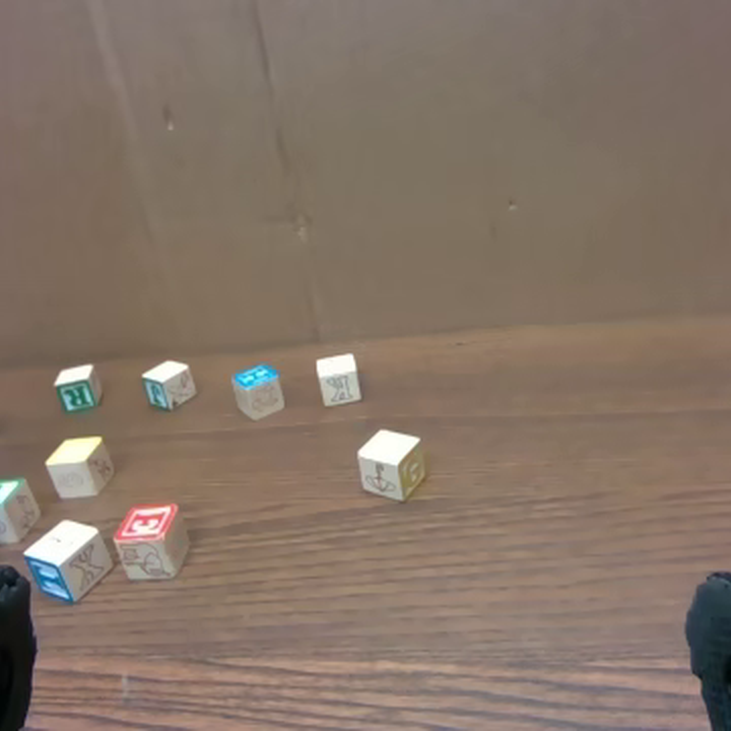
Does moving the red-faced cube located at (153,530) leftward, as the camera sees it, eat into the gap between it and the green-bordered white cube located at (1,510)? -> yes
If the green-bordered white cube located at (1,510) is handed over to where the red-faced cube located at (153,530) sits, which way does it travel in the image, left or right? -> right
